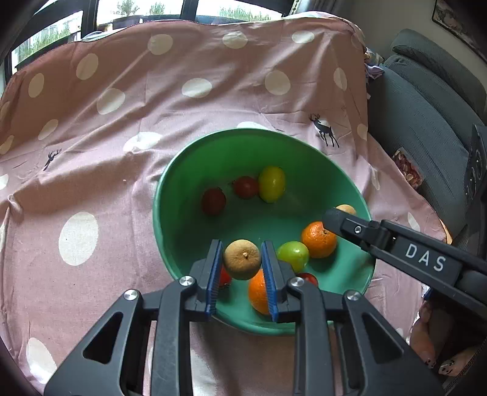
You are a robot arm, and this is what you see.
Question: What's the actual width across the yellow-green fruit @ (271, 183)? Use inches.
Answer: 1.3 in.

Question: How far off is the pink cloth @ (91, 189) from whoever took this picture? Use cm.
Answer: 18.2 cm.

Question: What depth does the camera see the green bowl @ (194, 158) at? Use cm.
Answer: 17.6 cm.

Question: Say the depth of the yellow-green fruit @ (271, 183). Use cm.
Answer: 22.6 cm.

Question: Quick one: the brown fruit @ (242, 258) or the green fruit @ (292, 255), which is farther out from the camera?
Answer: The green fruit.

